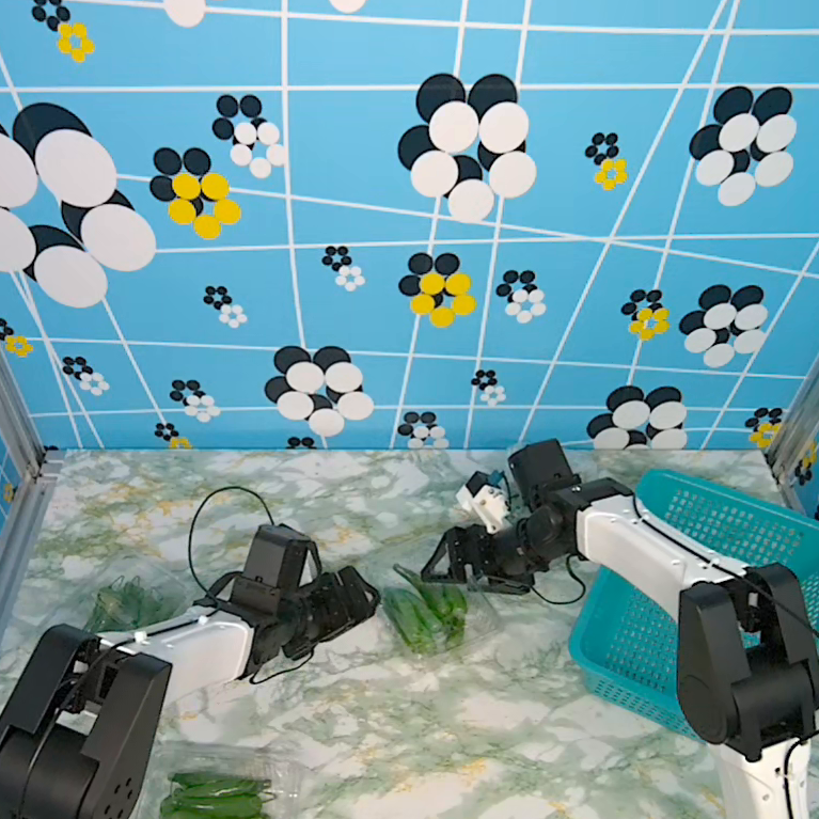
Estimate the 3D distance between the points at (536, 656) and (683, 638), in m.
0.397
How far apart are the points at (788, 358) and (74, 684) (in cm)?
105.7
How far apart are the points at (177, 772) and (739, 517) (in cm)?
78.2
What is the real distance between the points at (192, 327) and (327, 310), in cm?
19.1
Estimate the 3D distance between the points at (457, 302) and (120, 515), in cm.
57.2
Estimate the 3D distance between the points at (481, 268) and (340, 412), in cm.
31.1
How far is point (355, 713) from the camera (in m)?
0.959
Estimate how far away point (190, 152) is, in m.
0.912
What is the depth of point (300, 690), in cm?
97.6
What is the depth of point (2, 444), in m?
1.197
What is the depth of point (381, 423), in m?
1.228
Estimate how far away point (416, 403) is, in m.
1.209
